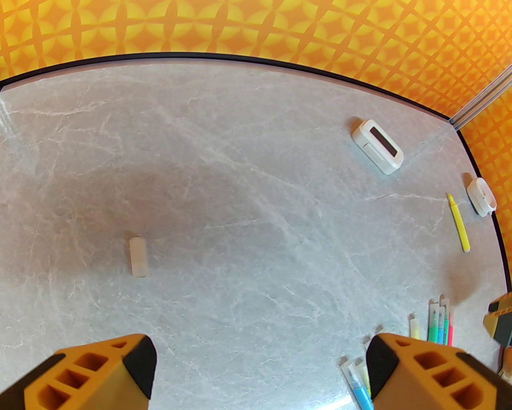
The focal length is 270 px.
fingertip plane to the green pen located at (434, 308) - 15cm
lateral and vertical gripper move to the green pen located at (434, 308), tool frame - 29cm right; 19cm down
